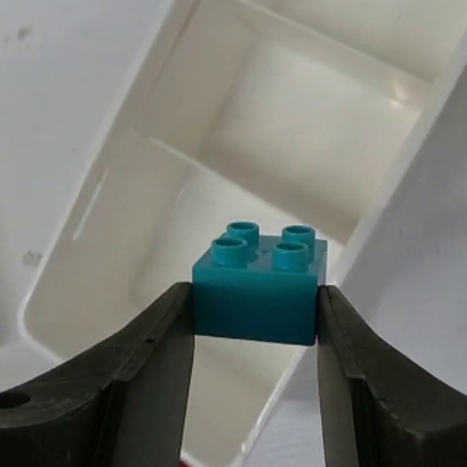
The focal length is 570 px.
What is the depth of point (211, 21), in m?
0.308
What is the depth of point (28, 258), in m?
0.407
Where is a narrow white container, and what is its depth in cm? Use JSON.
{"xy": [333, 3], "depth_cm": 34.6}
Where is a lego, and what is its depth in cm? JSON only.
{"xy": [256, 280], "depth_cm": 14.2}
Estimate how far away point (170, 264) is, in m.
0.373
